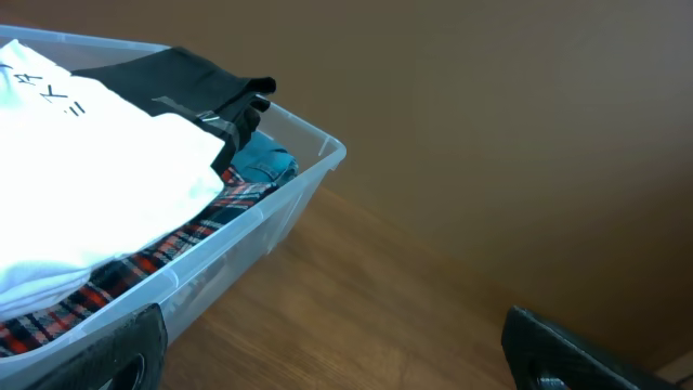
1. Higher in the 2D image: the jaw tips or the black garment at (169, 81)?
The black garment at (169, 81)
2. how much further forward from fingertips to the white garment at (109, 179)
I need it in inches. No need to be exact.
Approximately 5 in
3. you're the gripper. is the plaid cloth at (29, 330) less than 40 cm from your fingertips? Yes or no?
Yes
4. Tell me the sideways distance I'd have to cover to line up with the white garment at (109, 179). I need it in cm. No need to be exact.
Left: 14 cm
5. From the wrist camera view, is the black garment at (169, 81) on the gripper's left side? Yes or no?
Yes
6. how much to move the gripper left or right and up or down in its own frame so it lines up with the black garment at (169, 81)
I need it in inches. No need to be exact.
Left: 7 in; up: 1 in
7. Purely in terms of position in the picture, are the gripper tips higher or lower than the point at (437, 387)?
Higher
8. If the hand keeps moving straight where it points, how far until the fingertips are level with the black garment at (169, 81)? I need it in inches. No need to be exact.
Approximately 11 in
